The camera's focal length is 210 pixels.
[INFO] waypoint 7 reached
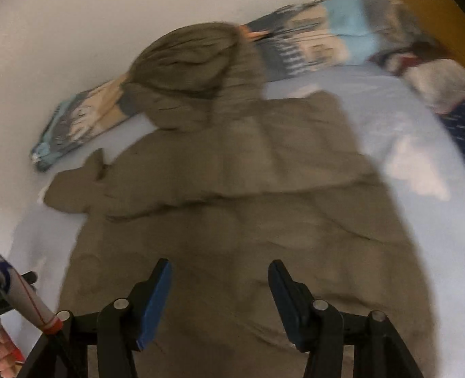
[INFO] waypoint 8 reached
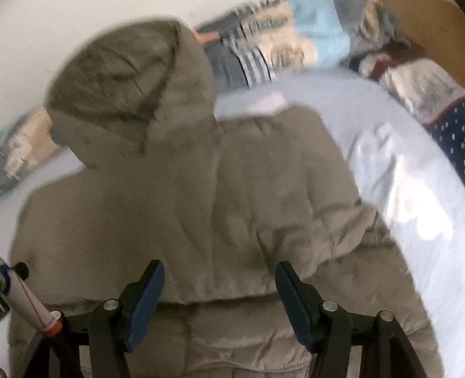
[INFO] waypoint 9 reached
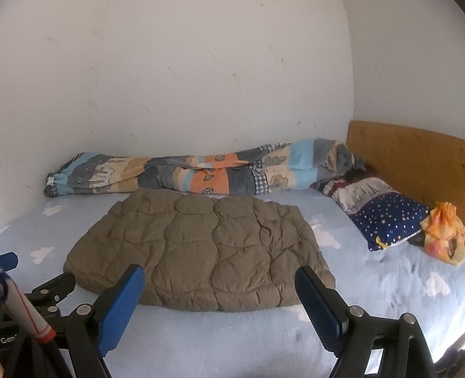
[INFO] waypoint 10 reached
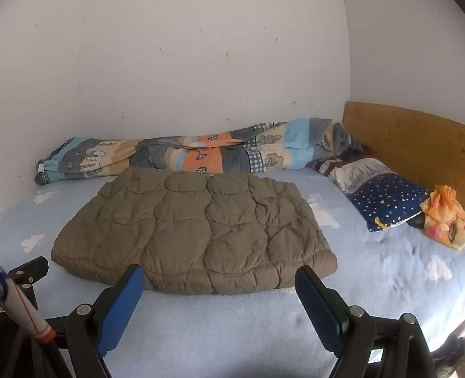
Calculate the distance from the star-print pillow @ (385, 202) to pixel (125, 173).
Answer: approx. 30.4 inches
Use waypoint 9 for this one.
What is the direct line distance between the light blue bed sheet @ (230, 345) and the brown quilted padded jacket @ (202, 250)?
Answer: approx. 6.7 inches
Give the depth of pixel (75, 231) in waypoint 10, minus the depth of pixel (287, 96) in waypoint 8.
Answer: -3.2 inches
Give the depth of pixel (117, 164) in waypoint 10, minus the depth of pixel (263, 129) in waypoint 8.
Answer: 24.7 inches
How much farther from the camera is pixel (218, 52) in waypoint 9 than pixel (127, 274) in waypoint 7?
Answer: 36.9 inches
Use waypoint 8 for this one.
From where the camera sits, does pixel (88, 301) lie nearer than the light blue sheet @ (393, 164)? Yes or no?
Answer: yes
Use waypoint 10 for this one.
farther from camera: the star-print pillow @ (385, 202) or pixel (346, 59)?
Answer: pixel (346, 59)
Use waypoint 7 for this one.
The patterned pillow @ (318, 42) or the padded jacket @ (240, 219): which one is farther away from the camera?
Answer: the patterned pillow
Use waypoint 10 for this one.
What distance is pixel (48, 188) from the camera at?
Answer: approx. 29.3 inches
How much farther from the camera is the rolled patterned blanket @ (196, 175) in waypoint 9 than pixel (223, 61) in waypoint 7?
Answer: 22.6 inches
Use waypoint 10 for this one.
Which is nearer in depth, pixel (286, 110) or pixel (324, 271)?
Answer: pixel (324, 271)
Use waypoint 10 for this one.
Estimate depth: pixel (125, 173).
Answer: approx. 18.1 inches
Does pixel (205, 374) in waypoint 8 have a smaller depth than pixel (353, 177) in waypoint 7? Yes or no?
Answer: yes
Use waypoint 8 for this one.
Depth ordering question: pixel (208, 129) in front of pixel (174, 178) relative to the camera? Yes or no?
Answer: no
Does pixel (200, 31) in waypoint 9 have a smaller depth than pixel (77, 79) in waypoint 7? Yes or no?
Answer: no
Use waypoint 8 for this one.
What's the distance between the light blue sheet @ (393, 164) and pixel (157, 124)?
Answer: approx. 14.3 inches
